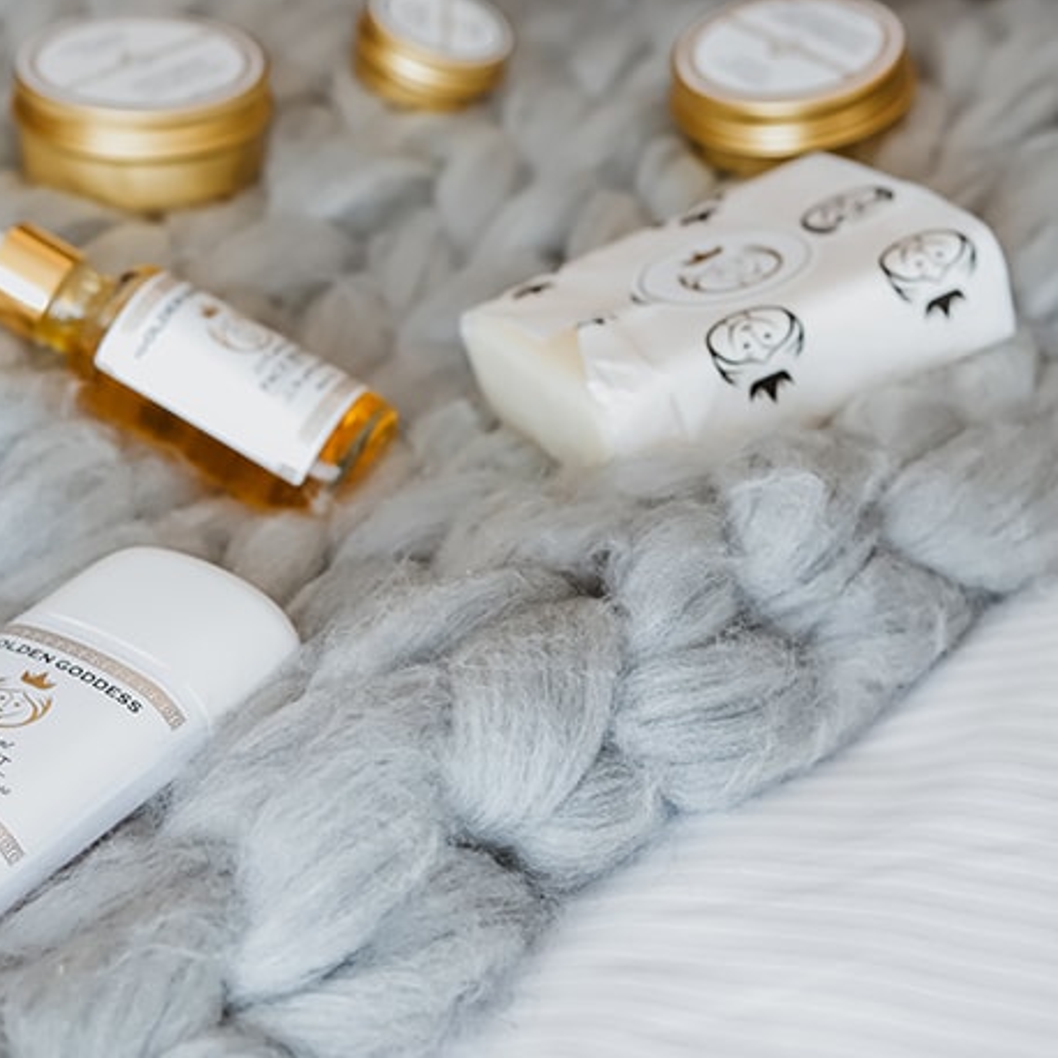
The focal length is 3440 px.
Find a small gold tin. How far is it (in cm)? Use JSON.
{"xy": [144, 109], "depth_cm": 67.3}
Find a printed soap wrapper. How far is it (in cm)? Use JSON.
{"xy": [740, 313], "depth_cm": 59.1}
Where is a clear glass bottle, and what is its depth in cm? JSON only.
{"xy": [174, 361], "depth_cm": 60.4}
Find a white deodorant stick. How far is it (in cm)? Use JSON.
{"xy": [33, 742], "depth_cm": 52.6}
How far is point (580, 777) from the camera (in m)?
0.532
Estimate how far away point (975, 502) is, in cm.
56.8
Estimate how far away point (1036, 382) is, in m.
0.602
